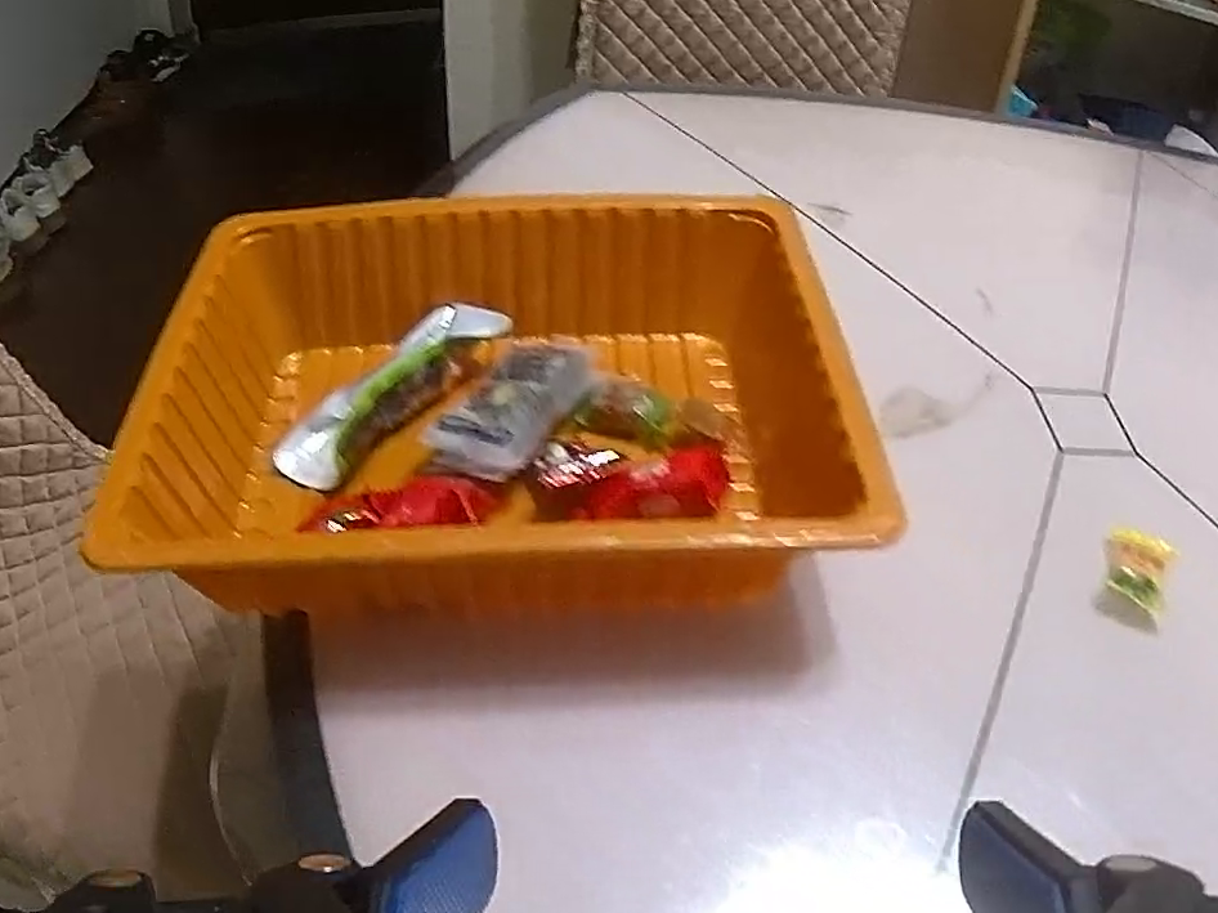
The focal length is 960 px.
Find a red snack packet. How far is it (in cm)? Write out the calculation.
Location: (686, 486)
Opposite edges: (600, 483), (729, 479)
Size in pixels = √((729 − 600)² + (483 − 479)²) = 129 px
Actual size ≈ 4.9 cm
Depth = focal length × actual size ÷ size in pixels = 960 × 4.9 ÷ 129 = 36.5 cm
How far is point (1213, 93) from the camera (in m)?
1.363
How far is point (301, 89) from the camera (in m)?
2.207
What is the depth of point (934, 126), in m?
0.663
